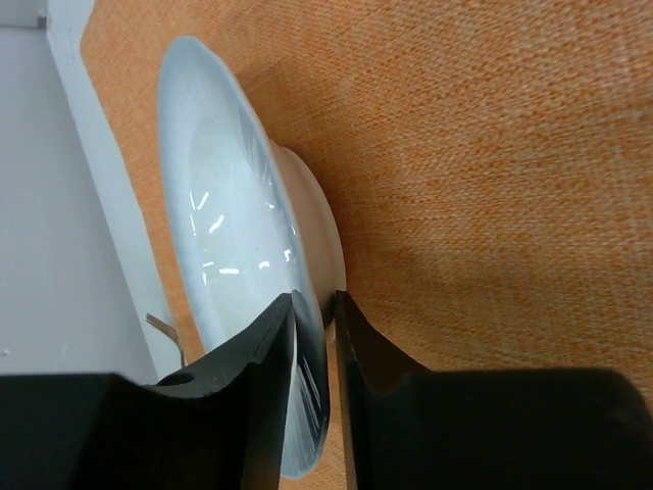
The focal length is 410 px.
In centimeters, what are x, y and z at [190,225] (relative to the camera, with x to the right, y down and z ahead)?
(-7.7, -1.3, 22.5)

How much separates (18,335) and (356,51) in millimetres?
665

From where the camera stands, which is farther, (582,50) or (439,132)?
(439,132)

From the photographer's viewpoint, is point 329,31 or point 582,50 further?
point 329,31

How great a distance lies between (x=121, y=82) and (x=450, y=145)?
27.7cm

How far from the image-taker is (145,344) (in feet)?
2.22

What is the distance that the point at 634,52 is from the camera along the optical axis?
79 millimetres

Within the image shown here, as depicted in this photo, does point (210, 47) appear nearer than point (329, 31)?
No

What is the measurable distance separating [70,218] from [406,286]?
0.64 metres

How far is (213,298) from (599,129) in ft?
0.66

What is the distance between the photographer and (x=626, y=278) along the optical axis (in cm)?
9.2

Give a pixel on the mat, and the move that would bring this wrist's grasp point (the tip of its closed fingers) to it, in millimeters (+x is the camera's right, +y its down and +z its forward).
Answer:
(490, 184), offset (50, -37, -38)

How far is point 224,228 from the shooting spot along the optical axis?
0.22 meters

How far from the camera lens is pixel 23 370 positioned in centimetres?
57.8

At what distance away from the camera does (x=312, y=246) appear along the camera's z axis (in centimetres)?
13.0

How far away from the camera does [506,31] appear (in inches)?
3.78

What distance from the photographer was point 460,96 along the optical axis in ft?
0.36

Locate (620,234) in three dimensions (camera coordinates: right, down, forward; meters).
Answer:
(0.066, -0.003, 0.090)
